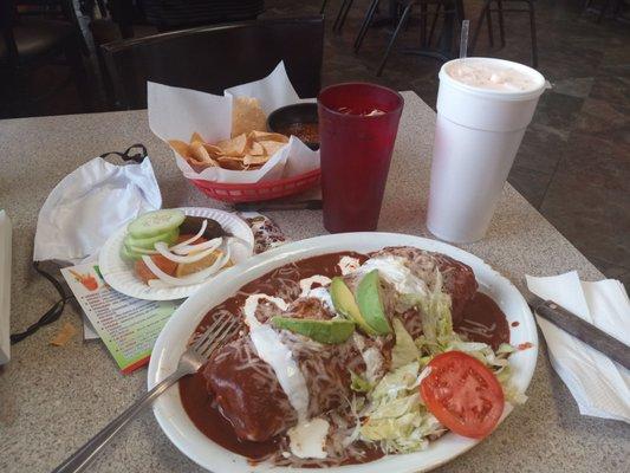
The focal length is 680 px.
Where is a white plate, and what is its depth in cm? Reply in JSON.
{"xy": [142, 290], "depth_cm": 61.8}
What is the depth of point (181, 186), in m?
0.795
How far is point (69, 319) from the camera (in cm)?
61.3
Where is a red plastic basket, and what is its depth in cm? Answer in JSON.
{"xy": [259, 188], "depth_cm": 71.6}
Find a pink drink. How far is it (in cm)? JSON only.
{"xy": [356, 151], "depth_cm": 64.8}
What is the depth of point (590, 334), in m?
0.576
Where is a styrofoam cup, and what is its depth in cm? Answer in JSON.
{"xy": [474, 150], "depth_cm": 64.1}
